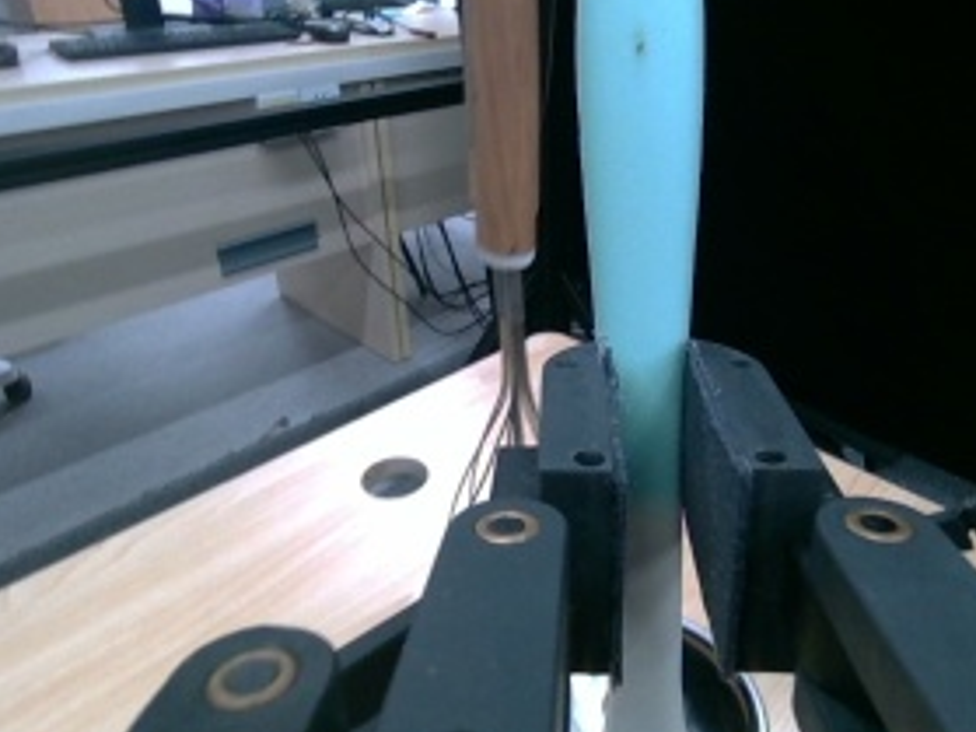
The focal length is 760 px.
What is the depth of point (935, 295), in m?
1.191
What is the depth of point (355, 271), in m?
1.809
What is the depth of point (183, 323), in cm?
199.9
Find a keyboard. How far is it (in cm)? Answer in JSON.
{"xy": [187, 40], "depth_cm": 146.4}
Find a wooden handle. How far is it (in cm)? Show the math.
Location: (501, 15)
Edges: (472, 107), (538, 105)
Apparent size = √((538 − 472)² + (107 − 105)²) = 66 px
Actual size ≈ 1.7 cm
Depth = focal length × actual size ÷ apparent size = 760 × 1.7 ÷ 66 = 19.6 cm
